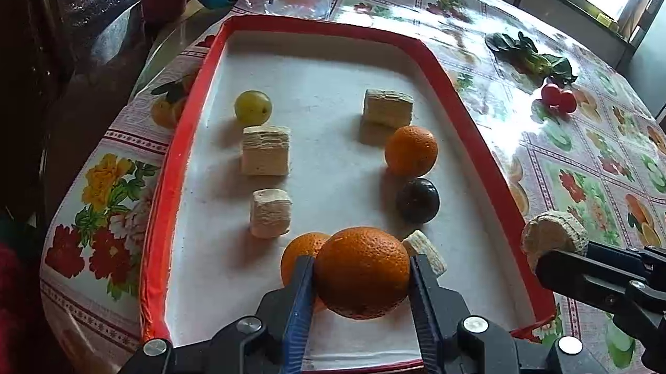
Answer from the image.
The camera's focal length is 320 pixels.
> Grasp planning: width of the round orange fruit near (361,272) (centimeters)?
around 3.3 cm
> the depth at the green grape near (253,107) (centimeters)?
around 20.6 cm
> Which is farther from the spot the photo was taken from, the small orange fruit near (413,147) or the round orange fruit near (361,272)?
the small orange fruit
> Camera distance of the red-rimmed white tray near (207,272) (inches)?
around 5.7 in
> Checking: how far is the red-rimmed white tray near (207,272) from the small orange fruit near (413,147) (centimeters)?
around 14.2 cm
